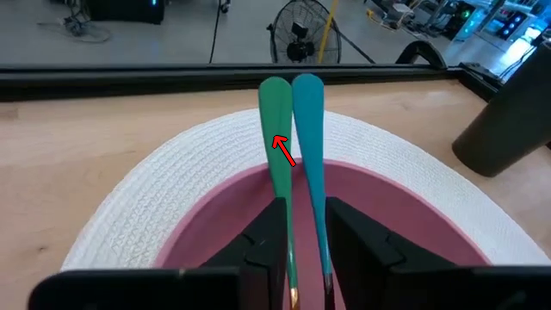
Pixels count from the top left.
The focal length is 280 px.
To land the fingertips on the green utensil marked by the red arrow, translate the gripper 1.1 centimetres to the left, 2.0 centimetres up and 3.0 centimetres forward.
